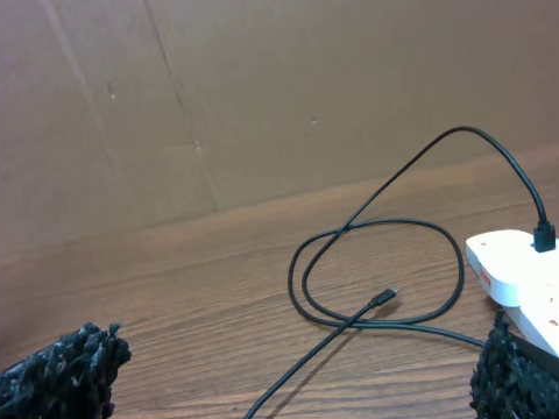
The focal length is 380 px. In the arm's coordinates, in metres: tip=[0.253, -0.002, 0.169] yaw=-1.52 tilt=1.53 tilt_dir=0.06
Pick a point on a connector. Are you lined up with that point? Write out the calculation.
Connector: at (545, 228)
Where the gripper would land, going straight down: below the picture
Error right in the picture ≈ 0.163 m
Error up in the picture ≈ 0.176 m
Picture right, in the arm's axes = (cos(yaw), sin(yaw)) = (cos(-1.52), sin(-1.52)) = (0.051, -0.999)
Picture up, in the arm's axes = (-sin(yaw), cos(yaw)) = (0.999, 0.051)
Move = error right · picture right + error up · picture up = 0.163 · (0.051, -0.999) + 0.176 · (0.999, 0.051) = (0.184, -0.154) m
Goal = tip + move = (0.253, -0.002) + (0.184, -0.154) = (0.437, -0.156) m
Length of the move = √(0.184² + (-0.154)²) = 0.240 m
Lined up (within 0.02 m)? 0.240 ≥ 0.02, so no
